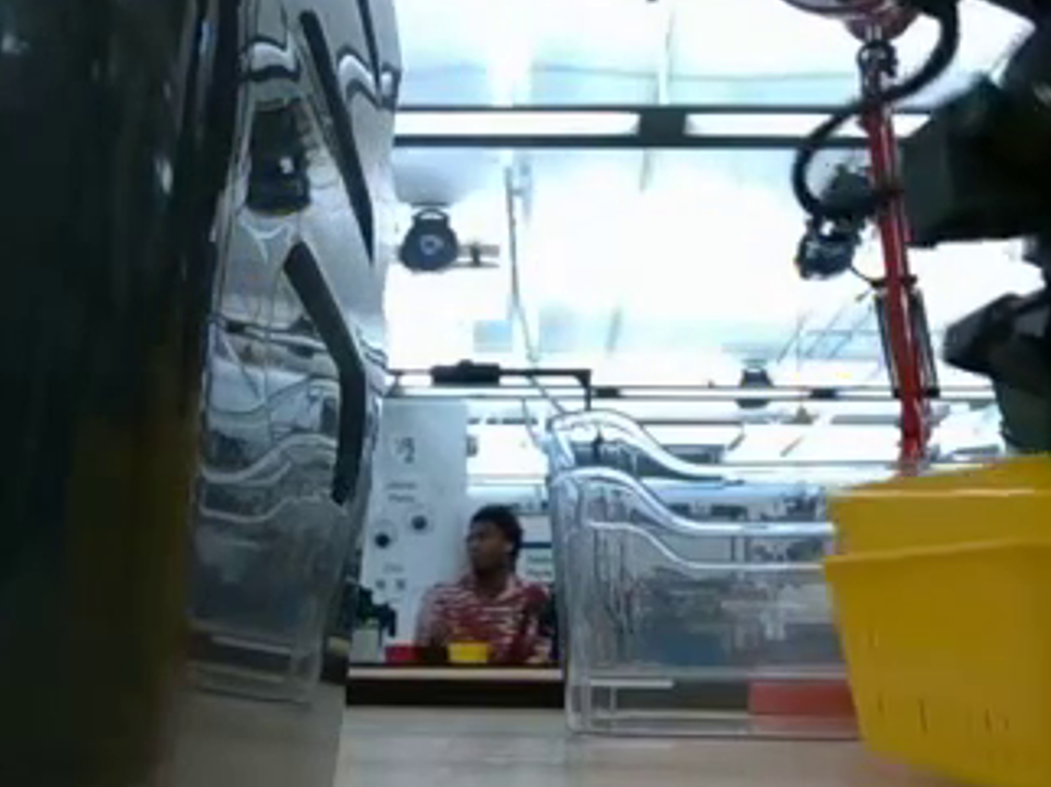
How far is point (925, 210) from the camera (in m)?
0.315
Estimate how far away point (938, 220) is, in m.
0.318
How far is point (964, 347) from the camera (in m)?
0.380
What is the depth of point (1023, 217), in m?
0.321
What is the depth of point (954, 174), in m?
0.299
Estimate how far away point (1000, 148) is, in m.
0.292
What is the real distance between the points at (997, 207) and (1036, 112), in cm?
3.6
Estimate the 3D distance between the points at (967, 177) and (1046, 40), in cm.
3.7
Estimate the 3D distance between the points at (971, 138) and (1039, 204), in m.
0.036
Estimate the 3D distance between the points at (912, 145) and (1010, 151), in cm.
3.7
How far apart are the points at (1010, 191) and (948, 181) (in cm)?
1.7
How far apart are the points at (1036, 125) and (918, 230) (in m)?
0.050
